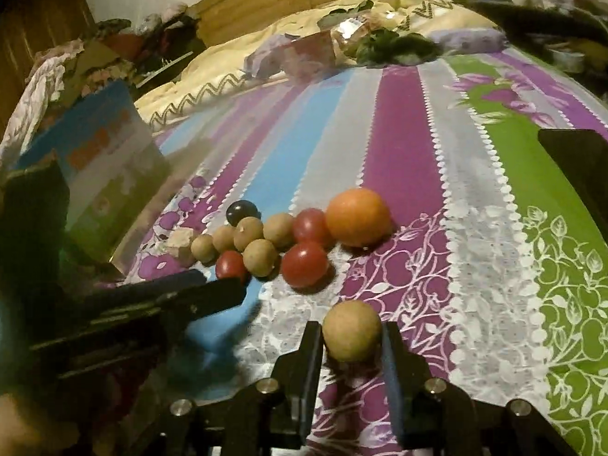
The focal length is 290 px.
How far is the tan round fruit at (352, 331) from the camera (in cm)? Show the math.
Actual size ~ 2.7 cm
Edges: (346, 300), (359, 363)
Apparent size = sqrt((359 - 346)**2 + (363 - 300)**2) = 64 px
Depth = focal length * actual size / apparent size = 290 * 2.7 / 64 = 12.2 cm
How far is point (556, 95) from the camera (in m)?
0.23
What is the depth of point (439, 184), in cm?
19.6
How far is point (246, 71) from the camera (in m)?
0.56
